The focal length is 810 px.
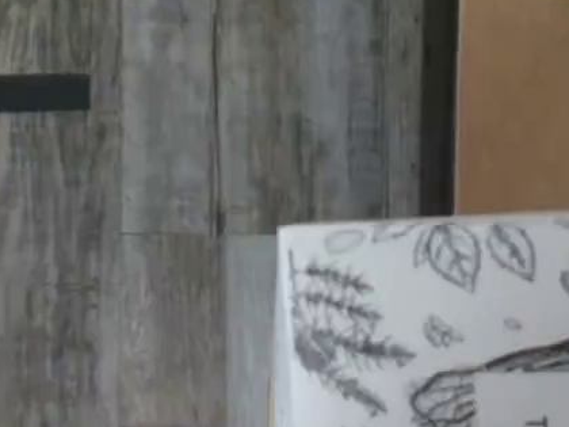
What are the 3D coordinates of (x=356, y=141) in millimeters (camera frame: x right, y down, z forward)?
(37, -36, 414)

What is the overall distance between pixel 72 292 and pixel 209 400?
0.285 feet

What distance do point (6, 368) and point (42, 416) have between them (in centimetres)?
3.0

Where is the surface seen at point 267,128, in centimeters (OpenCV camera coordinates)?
(-0.9, -4.3, 41.3)

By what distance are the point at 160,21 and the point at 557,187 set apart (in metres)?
0.208

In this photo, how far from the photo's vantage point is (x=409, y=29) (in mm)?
418

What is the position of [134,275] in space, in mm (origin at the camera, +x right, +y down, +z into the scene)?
(-75, 31, 405)

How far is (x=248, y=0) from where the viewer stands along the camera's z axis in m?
0.417

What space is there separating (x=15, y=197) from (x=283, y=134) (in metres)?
0.138

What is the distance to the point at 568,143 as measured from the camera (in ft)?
1.119

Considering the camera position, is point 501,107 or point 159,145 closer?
point 501,107

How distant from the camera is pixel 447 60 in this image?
0.414 m

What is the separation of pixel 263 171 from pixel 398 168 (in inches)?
2.69

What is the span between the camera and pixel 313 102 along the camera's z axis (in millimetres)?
415

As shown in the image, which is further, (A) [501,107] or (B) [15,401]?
(B) [15,401]

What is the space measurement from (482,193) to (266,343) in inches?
5.27

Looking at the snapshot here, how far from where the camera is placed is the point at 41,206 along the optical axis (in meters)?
0.407

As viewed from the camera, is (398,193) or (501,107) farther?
(398,193)

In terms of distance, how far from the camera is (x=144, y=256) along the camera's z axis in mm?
406

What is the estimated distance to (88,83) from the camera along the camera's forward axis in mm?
411

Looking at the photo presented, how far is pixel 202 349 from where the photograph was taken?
1.326 ft
